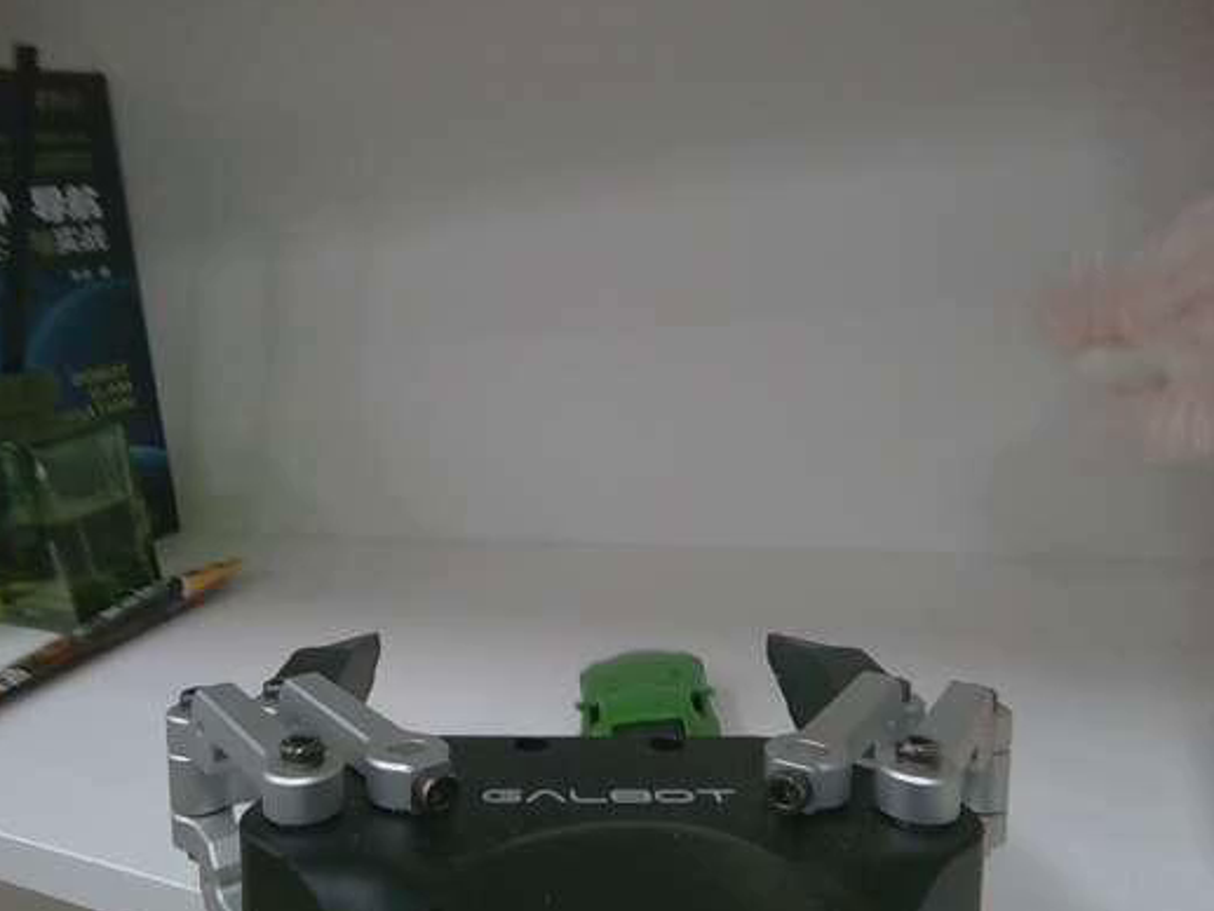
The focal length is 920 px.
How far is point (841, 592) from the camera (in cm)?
34.3
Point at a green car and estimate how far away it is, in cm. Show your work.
Position in the image: (642, 693)
Edges: (578, 696), (715, 696)
Span in the image = 715 - 578 = 137 px
Real span ≈ 3.7 cm
Distance = focal length · real span / span in the image = 920 · 3.7 / 137 = 24.8 cm
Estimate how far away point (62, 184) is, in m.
0.465
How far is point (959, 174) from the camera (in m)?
0.322
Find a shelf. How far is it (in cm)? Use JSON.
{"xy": [1107, 815], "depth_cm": 21.5}
